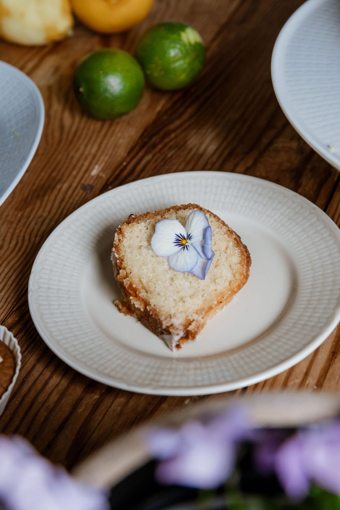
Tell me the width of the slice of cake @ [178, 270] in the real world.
0.081 meters
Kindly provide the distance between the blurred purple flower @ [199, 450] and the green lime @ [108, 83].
0.367 meters
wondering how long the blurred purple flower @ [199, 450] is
0.040 meters
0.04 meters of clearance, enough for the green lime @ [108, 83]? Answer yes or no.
No
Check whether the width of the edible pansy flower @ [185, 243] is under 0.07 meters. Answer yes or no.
Yes
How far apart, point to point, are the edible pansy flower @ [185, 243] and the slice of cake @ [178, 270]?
0.018 meters
